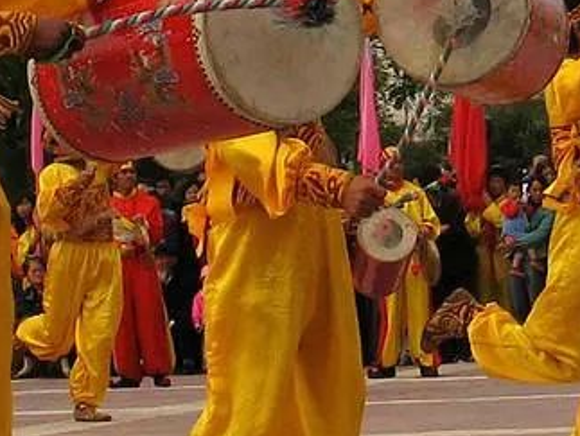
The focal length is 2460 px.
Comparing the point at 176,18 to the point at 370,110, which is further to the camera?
the point at 370,110

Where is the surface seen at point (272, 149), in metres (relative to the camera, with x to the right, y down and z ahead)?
(-0.05, -0.20, 7.37)

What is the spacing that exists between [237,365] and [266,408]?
17 cm

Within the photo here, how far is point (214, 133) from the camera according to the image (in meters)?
6.14

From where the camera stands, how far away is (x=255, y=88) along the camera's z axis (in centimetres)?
601

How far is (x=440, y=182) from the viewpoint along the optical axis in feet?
72.1

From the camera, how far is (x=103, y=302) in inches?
622

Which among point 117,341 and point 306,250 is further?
point 117,341

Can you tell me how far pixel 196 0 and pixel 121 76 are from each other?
265 mm

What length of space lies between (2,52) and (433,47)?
6.85ft

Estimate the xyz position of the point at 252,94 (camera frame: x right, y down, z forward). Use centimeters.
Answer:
(-9, -30, 601)

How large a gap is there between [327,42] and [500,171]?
17.5m

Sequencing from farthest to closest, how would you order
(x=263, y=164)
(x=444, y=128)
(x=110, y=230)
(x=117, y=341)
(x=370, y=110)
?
(x=444, y=128), (x=370, y=110), (x=117, y=341), (x=110, y=230), (x=263, y=164)

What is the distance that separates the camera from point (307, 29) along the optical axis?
6059mm

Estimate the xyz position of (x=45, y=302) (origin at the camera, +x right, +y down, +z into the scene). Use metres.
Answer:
(-1.58, 0.54, 15.92)

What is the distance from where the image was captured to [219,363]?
24.6ft

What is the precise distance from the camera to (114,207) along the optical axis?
19515 mm

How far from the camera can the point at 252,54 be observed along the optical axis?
19.8ft

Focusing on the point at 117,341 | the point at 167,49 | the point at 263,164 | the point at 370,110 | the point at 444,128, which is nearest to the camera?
the point at 167,49

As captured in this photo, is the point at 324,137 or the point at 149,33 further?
the point at 324,137

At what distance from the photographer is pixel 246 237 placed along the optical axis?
7528 millimetres

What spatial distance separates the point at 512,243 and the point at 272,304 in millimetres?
14416

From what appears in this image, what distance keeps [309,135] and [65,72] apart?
1554mm
